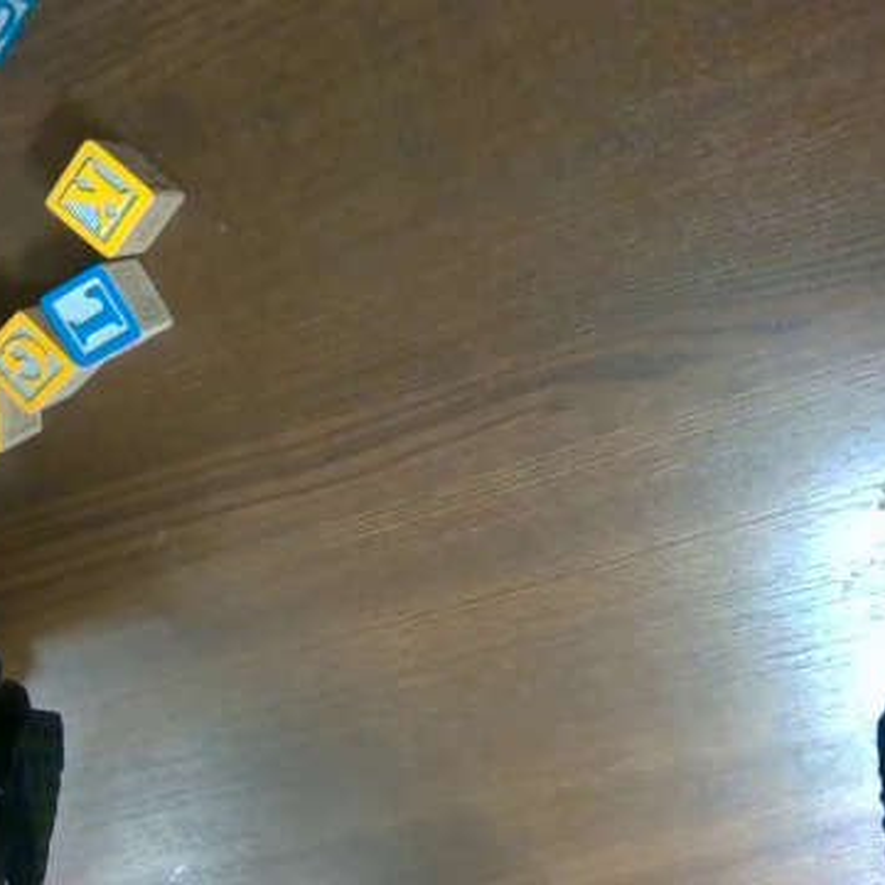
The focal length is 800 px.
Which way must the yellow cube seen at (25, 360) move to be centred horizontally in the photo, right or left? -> right
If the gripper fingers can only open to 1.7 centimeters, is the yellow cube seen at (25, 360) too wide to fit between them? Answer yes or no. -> yes
